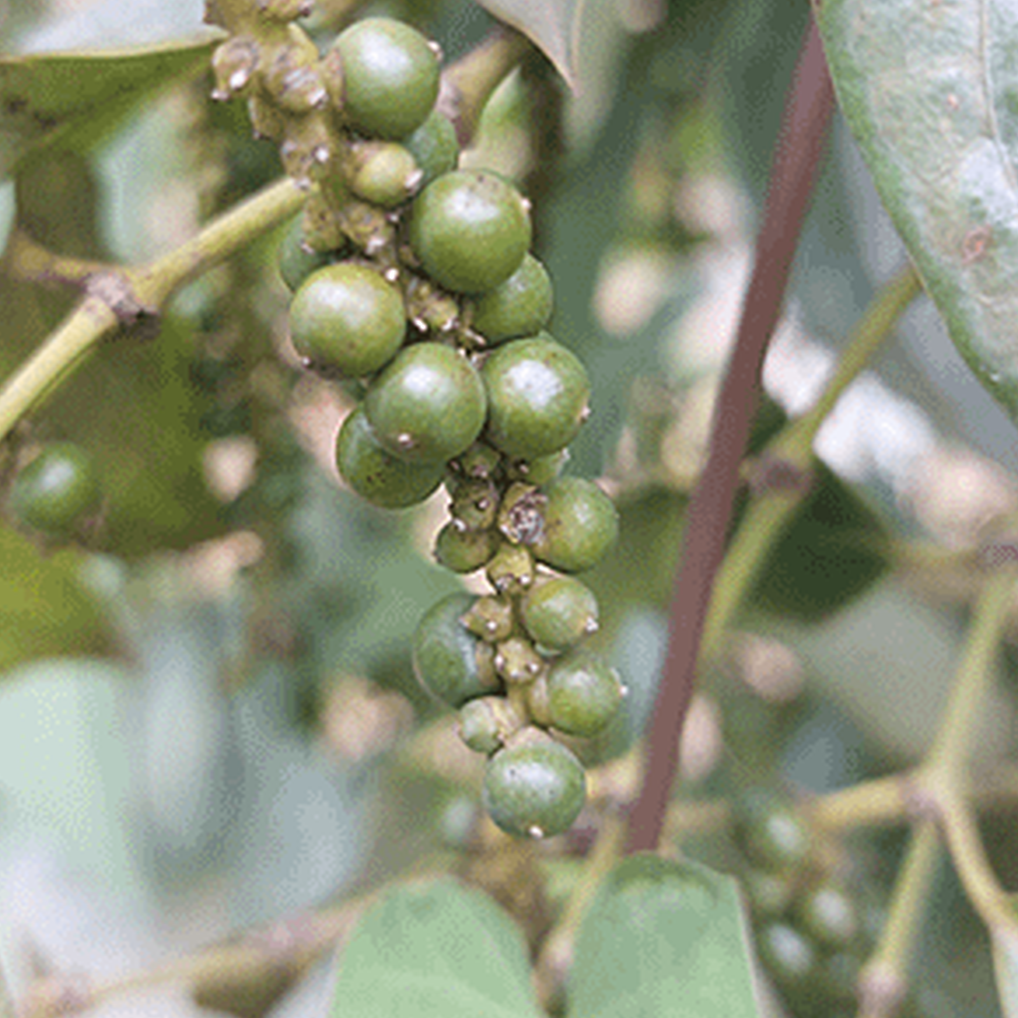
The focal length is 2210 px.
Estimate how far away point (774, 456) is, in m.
0.14
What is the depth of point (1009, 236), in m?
0.09
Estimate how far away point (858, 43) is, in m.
0.09
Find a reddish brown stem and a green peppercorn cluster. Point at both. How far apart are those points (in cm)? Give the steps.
Reddish brown stem: pixel (732, 435), depth ≈ 12.6 cm
Green peppercorn cluster: pixel (418, 330), depth ≈ 9.7 cm
Offset across the image ≈ 1.9 cm
Depth offset = 12.6 - 9.7 = 2.9 cm
Distance = sqrt(offset across the image^2 + depth offset^2) = sqrt(1.9^2 + 2.9^2) = 3.5 cm
